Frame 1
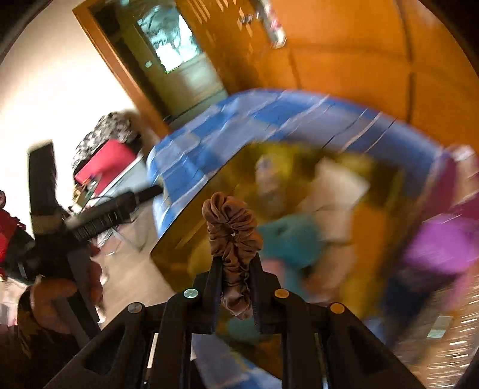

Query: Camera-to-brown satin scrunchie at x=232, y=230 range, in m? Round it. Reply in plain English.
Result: Close to 0.11 metres.
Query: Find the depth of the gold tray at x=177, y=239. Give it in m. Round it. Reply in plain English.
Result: About 0.29 metres from the camera.
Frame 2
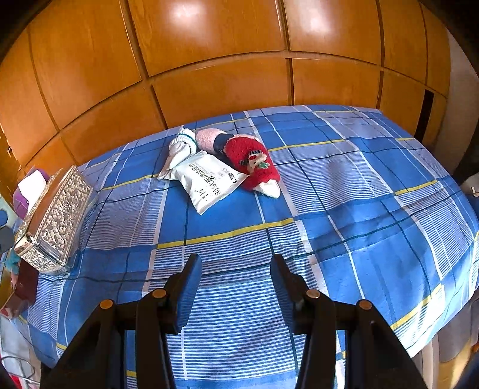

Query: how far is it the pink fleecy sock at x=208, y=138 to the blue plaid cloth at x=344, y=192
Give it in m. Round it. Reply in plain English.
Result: Estimated: 0.24 metres.
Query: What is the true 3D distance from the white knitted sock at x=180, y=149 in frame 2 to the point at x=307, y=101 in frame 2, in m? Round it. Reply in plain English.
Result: Straight line: 0.44 metres.
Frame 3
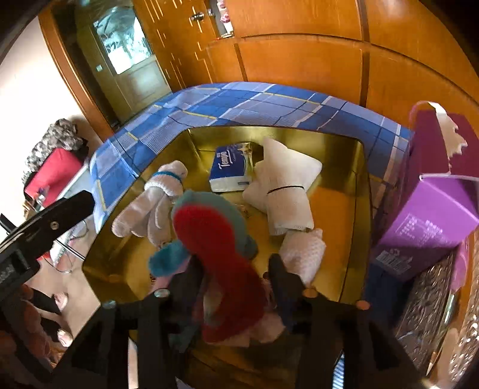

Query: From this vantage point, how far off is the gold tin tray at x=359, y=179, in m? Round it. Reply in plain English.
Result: It's 0.17 metres away.
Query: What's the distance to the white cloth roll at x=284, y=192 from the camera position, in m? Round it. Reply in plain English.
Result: The white cloth roll at x=284, y=192 sits about 0.17 metres away.
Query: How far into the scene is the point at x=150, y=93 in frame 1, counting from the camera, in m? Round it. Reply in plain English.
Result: Close to 2.46 metres.
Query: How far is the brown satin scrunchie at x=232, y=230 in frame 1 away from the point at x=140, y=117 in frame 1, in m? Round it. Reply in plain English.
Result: It's about 1.70 metres.
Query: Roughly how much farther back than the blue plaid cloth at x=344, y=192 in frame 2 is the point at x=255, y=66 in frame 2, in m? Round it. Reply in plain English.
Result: The gap is 0.16 metres.
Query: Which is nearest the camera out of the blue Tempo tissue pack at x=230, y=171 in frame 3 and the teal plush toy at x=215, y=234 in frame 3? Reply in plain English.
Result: Looks like the teal plush toy.
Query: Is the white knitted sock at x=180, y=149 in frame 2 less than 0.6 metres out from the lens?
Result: yep
